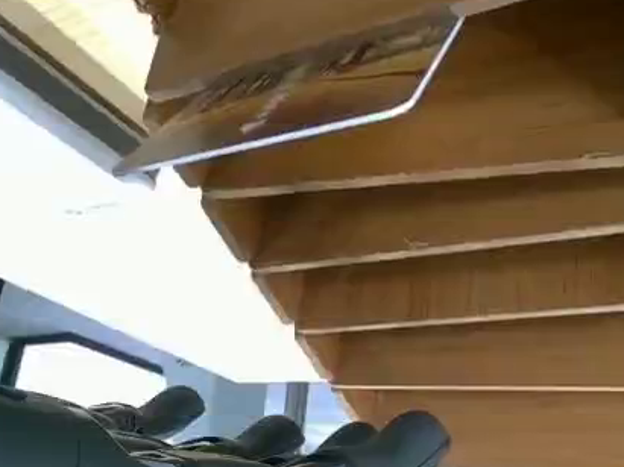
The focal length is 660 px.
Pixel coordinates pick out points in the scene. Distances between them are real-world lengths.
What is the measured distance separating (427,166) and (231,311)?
1.321ft

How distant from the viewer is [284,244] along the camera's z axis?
0.170m

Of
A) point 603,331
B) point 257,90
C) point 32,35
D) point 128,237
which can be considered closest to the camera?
point 257,90

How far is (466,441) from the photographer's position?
194 mm

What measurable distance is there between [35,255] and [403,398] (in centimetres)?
32.1

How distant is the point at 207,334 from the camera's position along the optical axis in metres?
0.592

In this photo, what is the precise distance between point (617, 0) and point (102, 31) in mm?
180

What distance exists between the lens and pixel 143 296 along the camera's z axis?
19.64 inches

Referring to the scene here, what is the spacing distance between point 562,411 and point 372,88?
0.426 feet

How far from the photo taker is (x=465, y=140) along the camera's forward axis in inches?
5.44

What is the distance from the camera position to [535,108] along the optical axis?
135 mm

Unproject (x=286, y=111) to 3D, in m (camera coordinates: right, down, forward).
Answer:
(-0.004, -0.019, 0.103)

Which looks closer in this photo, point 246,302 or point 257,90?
point 257,90

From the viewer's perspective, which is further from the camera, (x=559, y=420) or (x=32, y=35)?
(x=32, y=35)

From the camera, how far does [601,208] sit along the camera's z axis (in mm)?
134

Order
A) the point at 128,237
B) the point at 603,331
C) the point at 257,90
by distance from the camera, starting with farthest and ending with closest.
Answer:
the point at 128,237 → the point at 603,331 → the point at 257,90

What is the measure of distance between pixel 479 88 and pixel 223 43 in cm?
5.5

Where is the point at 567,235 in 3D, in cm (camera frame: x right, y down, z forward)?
(5.2, 0.1, 13.6)

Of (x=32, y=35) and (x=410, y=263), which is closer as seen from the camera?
(x=410, y=263)

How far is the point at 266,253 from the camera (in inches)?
6.77

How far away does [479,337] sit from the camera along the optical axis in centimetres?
18.3

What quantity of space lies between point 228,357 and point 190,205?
1.156 feet

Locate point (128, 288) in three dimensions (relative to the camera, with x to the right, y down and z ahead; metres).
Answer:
(-0.139, 0.042, 0.487)
